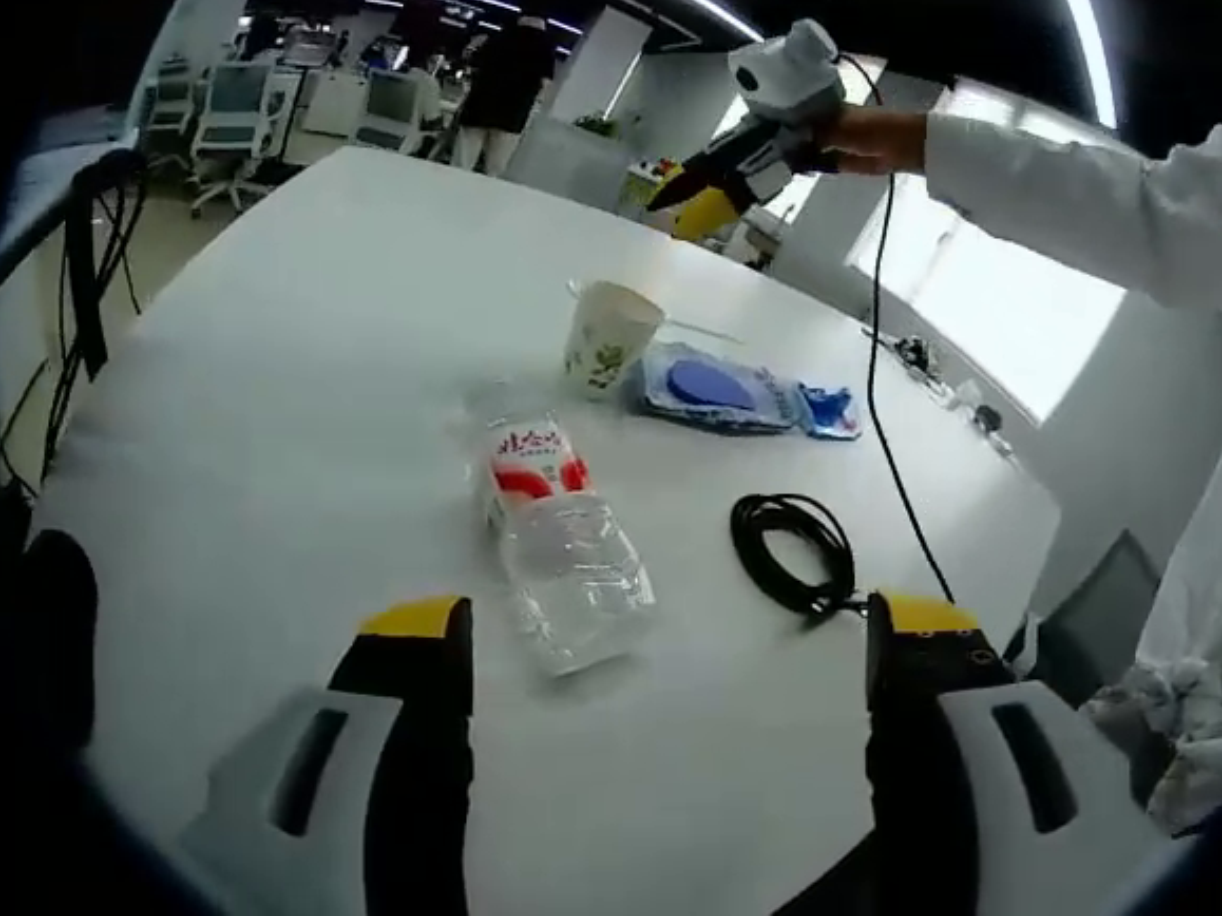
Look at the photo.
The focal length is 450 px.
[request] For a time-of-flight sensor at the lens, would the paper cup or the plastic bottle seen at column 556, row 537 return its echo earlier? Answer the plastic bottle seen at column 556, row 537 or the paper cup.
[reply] the plastic bottle
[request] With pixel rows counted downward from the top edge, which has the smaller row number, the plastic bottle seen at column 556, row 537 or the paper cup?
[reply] the paper cup
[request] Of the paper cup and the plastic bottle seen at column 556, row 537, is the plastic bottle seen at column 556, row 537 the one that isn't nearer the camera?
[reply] no
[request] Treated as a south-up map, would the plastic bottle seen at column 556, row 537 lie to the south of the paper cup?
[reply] no
